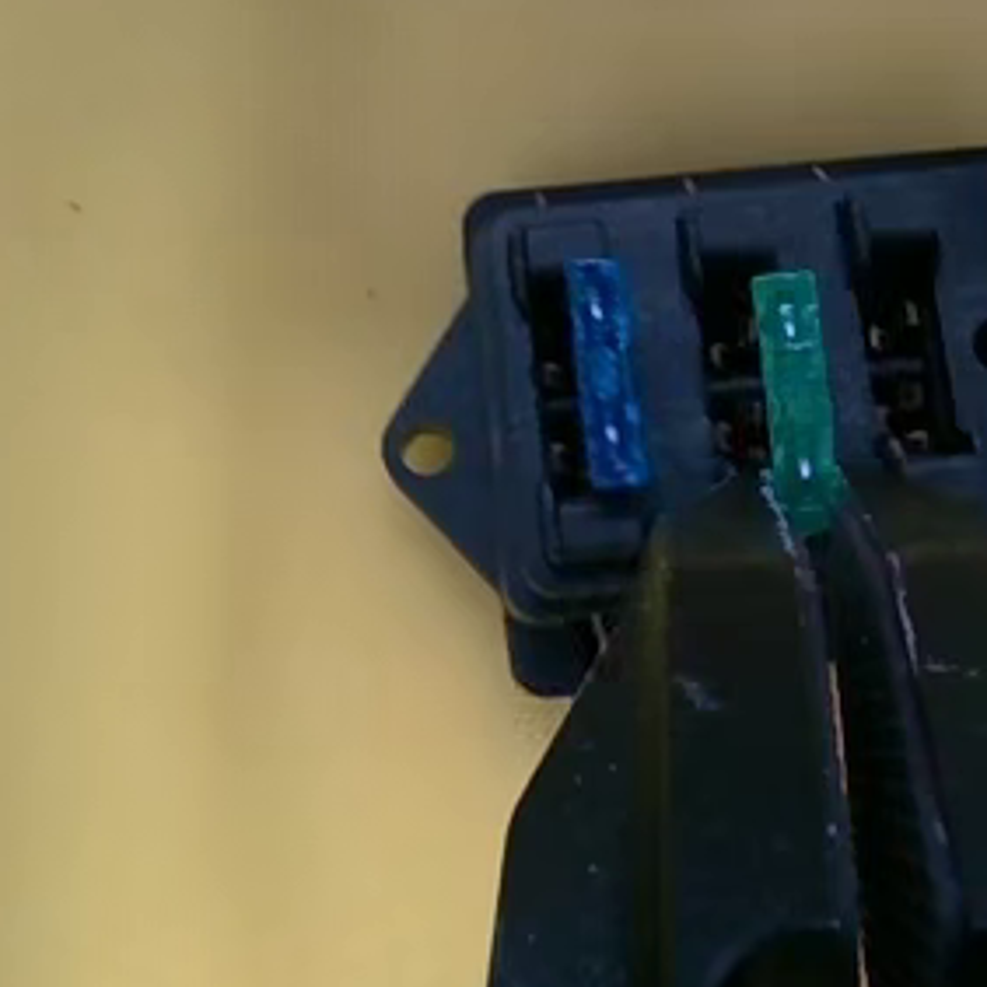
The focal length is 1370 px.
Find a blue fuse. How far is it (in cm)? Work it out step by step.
Position in the image: (607, 400)
Opposite edges: (593, 261), (620, 491)
Apparent size = sqrt((620 - 593)**2 + (491 - 261)**2) = 232 px
True size ~ 2.1 cm
Depth = focal length * true size / apparent size = 1370 * 2.1 / 232 = 12.4 cm
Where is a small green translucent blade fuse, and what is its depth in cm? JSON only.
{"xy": [803, 435], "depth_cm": 10.5}
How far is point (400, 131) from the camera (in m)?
0.143
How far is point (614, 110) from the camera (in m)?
0.146
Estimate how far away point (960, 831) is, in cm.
6.1
